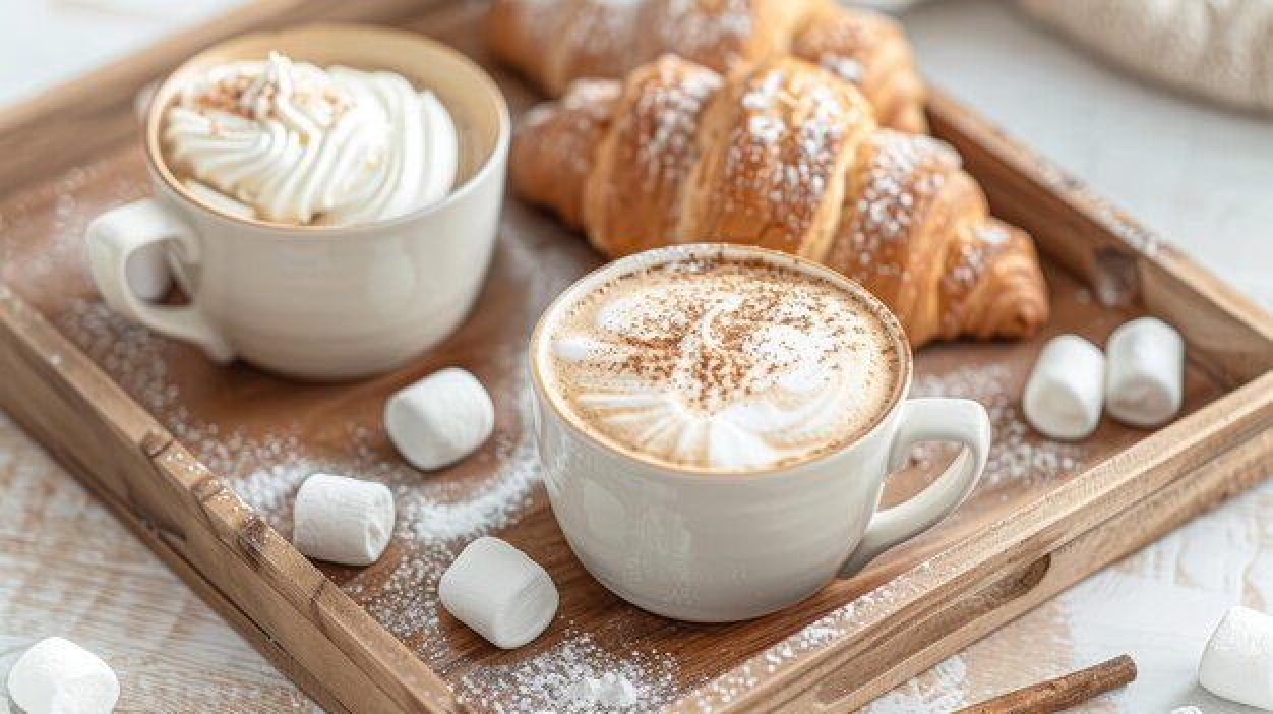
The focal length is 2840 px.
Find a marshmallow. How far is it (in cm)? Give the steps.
Pixel: (499, 592)
Endpoints: (452, 564), (552, 621)
Apparent size = √((552 − 452)² + (621 − 564)²) = 115 px
Actual size ≈ 2.8 cm
Depth = focal length × actual size ÷ apparent size = 2840 × 2.8 ÷ 115 = 69.1 cm
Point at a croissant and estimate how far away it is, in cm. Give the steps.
Pixel: (783, 186)
Endpoints: (527, 112), (1040, 271)
Apparent size = √((1040 − 527)² + (271 − 112)²) = 537 px
Actual size ≈ 15.0 cm
Depth = focal length × actual size ÷ apparent size = 2840 × 15.0 ÷ 537 = 79.3 cm
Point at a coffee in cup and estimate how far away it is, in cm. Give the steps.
Pixel: (735, 428)
Endpoints: (535, 391), (979, 472)
Apparent size = √((979 − 535)² + (472 − 391)²) = 451 px
Actual size ≈ 10.9 cm
Depth = focal length × actual size ÷ apparent size = 2840 × 10.9 ÷ 451 = 68.6 cm
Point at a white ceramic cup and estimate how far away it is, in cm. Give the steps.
Pixel: (747, 509)
Endpoints: (552, 501), (979, 477)
Apparent size = √((979 − 552)² + (501 − 477)²) = 428 px
Actual size ≈ 10.3 cm
Depth = focal length × actual size ÷ apparent size = 2840 × 10.3 ÷ 428 = 68.3 cm
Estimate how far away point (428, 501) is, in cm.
75.1
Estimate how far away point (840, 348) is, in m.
0.692
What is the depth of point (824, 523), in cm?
68.0
